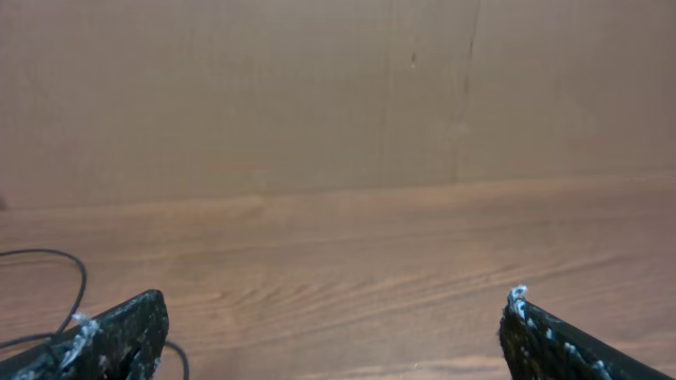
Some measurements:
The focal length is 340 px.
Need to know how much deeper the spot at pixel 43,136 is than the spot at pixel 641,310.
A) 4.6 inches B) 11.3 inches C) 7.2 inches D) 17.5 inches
C
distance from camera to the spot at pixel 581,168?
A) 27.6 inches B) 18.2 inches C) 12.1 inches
A
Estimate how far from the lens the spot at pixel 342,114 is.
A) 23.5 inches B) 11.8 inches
A
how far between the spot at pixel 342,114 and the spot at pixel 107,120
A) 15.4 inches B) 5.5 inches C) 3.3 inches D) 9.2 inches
A
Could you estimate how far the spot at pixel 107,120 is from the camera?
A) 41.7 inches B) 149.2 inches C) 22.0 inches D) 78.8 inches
C
